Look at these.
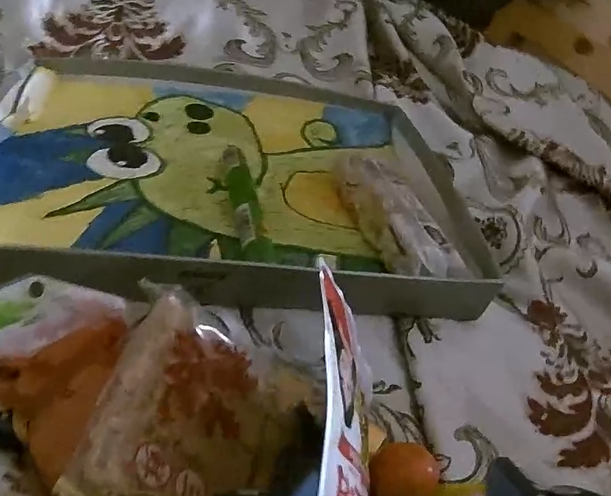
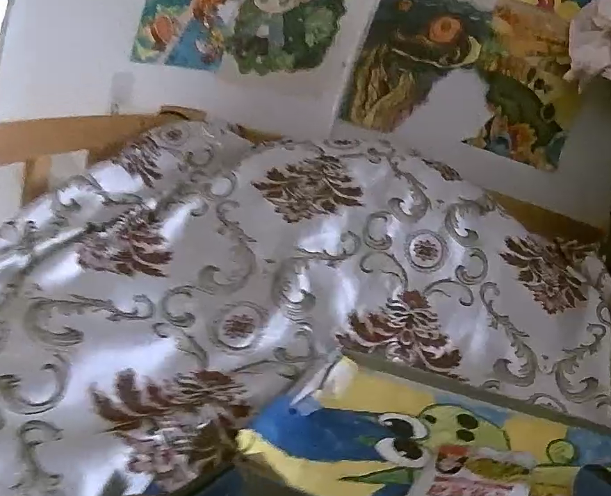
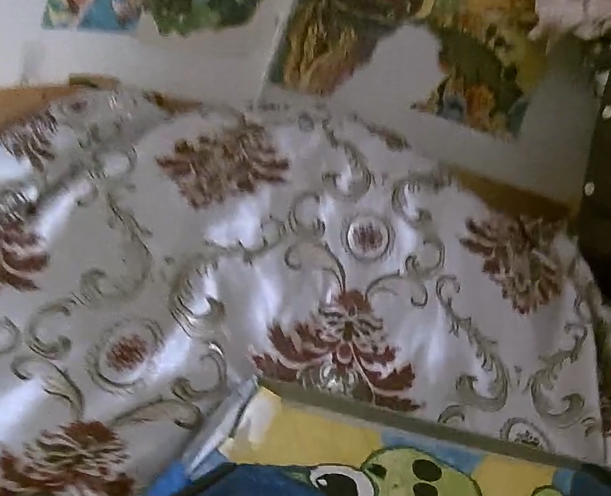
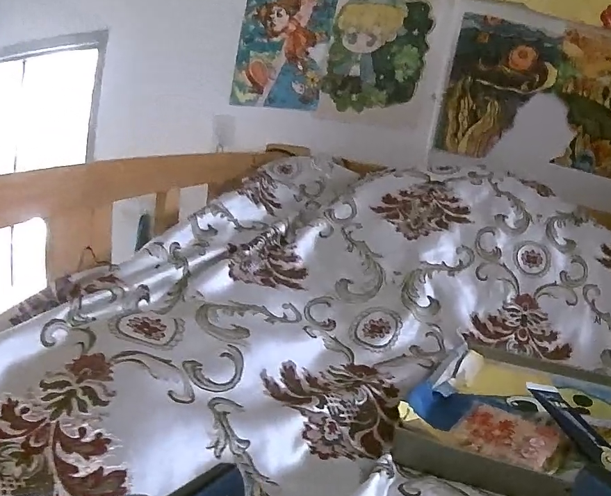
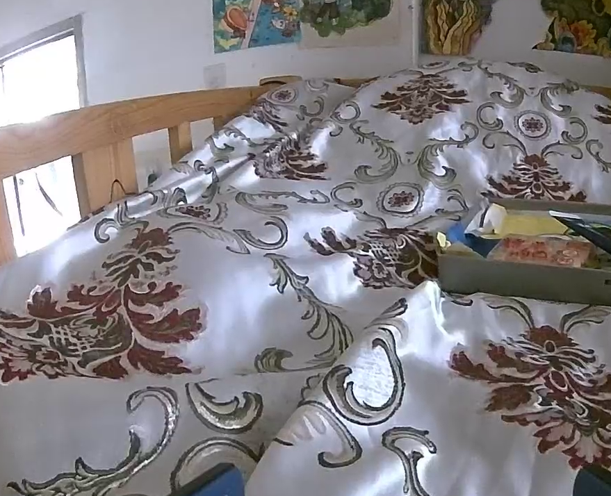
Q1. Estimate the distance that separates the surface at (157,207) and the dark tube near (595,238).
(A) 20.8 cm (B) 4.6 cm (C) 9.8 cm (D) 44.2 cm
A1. D

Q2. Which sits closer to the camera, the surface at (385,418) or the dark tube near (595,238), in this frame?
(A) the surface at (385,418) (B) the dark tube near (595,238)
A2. A

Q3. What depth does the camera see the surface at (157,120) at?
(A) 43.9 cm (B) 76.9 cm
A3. B

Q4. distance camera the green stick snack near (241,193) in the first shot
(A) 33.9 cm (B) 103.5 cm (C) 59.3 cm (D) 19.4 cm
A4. A

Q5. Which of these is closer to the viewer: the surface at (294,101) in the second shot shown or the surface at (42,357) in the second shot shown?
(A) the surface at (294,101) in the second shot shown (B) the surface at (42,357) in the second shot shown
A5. B

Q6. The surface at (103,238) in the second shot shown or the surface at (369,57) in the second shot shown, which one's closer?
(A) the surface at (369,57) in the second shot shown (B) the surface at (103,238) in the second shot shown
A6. B

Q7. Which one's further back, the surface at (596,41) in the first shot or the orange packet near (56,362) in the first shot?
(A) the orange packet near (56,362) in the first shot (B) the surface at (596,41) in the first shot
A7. B

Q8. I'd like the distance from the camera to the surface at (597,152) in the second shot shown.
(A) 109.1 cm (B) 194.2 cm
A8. A

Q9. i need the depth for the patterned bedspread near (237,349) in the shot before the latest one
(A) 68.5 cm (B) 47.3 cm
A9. B

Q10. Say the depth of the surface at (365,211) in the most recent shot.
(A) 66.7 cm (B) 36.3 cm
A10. A

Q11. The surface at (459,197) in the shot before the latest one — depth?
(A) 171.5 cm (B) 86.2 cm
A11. B

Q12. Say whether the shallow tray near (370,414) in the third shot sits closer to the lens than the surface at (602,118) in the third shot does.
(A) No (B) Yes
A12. B

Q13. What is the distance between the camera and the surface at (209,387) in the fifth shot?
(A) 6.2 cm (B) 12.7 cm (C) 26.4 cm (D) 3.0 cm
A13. C

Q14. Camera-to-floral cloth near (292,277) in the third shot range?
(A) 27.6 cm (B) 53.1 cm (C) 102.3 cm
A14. B

